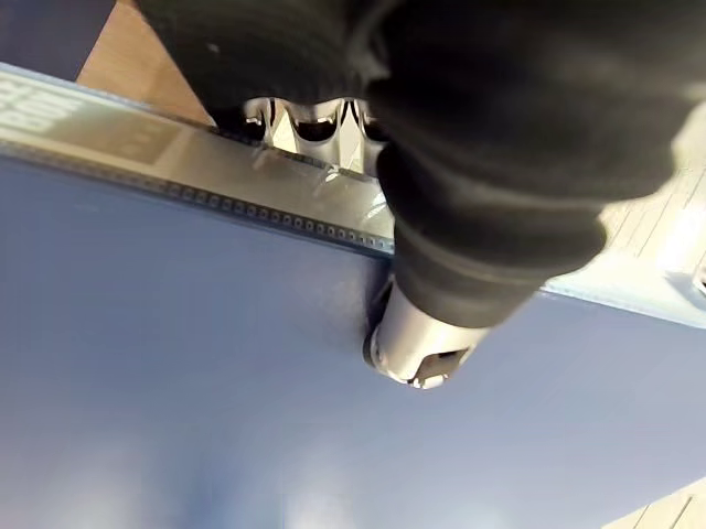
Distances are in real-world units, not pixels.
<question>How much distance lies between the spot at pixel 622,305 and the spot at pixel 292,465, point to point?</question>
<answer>About 14.3 cm</answer>
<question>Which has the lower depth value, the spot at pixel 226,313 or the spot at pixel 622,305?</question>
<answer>The spot at pixel 226,313</answer>
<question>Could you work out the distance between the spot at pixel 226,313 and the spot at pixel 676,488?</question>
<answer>About 32.1 cm</answer>
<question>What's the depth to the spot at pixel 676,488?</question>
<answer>About 23.2 cm</answer>
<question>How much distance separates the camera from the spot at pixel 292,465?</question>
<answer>About 14.7 cm</answer>
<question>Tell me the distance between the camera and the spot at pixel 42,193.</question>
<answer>About 7.3 cm</answer>
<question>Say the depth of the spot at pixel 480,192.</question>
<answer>About 5.3 cm</answer>
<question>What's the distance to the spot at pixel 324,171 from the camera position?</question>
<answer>About 12.4 cm</answer>
